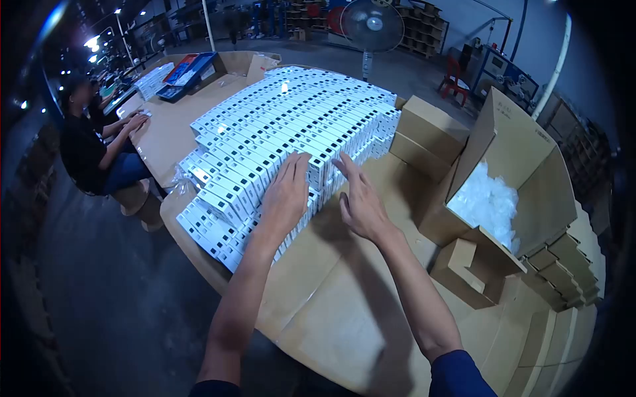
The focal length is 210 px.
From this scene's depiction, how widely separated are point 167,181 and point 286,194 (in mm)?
580

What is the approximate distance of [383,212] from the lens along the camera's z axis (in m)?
0.347

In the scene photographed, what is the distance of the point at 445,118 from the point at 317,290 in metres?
0.596

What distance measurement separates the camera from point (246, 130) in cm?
48.6

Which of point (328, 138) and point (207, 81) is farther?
point (207, 81)

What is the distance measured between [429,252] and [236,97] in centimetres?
76.2

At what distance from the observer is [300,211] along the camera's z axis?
363 mm

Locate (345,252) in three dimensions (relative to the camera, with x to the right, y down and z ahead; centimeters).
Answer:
(8.2, 13.5, 49.8)

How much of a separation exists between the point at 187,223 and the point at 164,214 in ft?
0.721

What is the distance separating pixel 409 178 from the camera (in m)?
0.615

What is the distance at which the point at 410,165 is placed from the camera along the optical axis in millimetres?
647

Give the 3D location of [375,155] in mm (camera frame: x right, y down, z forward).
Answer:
(208, -144, 648)

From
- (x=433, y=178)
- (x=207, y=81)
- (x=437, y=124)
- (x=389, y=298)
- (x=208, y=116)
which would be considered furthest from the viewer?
(x=207, y=81)

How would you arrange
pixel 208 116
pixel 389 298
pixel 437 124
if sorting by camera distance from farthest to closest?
pixel 208 116 > pixel 437 124 > pixel 389 298

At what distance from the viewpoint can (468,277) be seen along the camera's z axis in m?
0.353

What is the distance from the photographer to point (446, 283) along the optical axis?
421 millimetres

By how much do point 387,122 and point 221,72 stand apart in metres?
1.244

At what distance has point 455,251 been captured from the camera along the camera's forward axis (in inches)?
14.81

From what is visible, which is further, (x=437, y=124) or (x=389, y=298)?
(x=437, y=124)

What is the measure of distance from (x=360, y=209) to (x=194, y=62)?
1.600 m

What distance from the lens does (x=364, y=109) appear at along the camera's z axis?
0.533 meters

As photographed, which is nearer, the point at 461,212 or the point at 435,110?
the point at 461,212

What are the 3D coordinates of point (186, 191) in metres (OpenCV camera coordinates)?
(-0.434, -0.025, 0.604)
